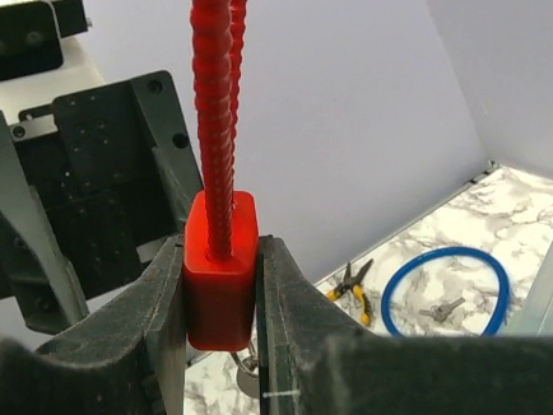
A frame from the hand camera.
### Checking: how far is the spot at column 212, row 181 from my camera right now in cm? Answer in a sentence.
The estimated depth of the spot at column 212, row 181 from the camera is 10.1 cm.

### Which of the spot at column 426, row 210 and the spot at column 21, row 69 is at the greater distance from the camera? Answer in a sentence.
Measured from the camera, the farther of the spot at column 426, row 210 and the spot at column 21, row 69 is the spot at column 426, row 210.

### Could you tell me how far apart the spot at column 469, row 242 and the spot at column 426, row 210 really are in cm? Answer in a sentence.
As the crow flies, the spot at column 469, row 242 to the spot at column 426, row 210 is 14.0 cm.

### please estimate depth for the spot at column 469, row 242
Answer in cm. Answer in a sentence.
The spot at column 469, row 242 has a depth from the camera of 77.5 cm.

### How much distance separates the camera from the spot at column 227, row 256 in cm? Answer in a sentence.
Measured from the camera, the spot at column 227, row 256 is 11.9 cm away.

